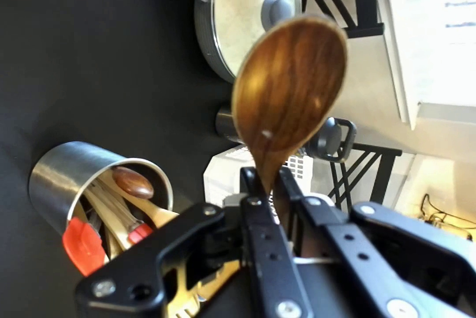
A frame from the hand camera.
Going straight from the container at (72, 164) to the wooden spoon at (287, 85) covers 34.3 centimetres.
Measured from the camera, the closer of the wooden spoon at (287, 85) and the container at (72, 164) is the wooden spoon.
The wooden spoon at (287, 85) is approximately 6.0 centimetres in width.
